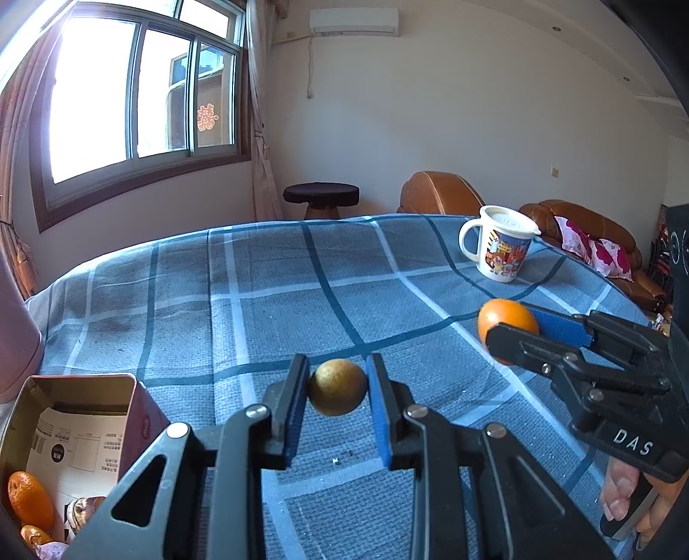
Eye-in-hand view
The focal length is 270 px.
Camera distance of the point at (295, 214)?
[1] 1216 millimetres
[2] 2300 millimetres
[2]
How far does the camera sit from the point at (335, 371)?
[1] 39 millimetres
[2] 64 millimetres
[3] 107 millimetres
[3]
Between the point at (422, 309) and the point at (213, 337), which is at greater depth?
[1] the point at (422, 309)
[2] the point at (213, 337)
[1]
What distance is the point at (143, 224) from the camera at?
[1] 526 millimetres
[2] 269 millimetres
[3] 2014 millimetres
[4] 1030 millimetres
[4]
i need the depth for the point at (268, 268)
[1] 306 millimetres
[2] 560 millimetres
[1]
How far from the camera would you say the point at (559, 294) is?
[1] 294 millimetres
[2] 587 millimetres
[1]
